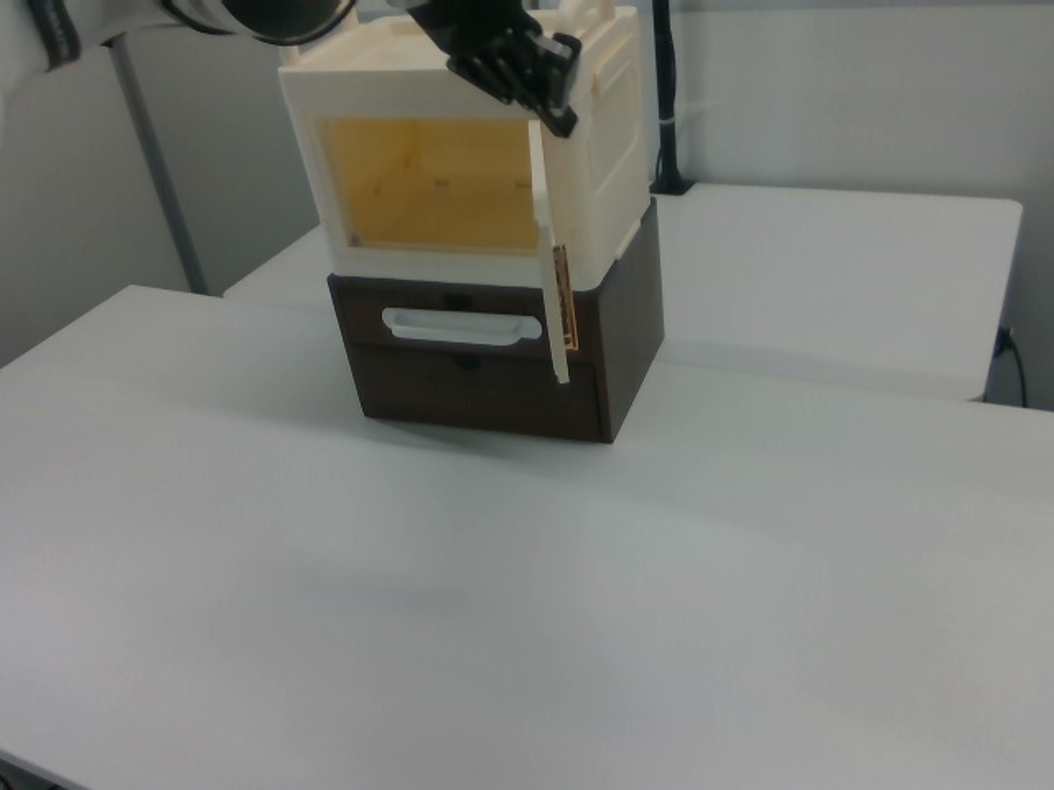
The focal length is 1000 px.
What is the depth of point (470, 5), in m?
0.675
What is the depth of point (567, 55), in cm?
71.3
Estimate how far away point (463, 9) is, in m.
0.675
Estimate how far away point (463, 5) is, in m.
0.674
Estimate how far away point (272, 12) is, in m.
0.574
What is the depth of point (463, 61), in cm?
78.4
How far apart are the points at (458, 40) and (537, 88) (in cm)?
8.6
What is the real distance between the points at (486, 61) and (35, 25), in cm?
30.6
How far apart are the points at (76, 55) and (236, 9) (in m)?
0.125
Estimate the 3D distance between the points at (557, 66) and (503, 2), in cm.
5.8
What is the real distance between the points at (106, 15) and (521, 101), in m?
0.305
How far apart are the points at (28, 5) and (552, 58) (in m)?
0.338
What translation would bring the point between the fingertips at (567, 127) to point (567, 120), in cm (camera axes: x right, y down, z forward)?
-0.1, 0.1, -2.2
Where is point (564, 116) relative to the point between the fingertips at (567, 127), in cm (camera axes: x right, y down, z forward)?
-0.4, -0.2, -2.6
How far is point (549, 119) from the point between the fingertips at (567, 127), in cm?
2.7
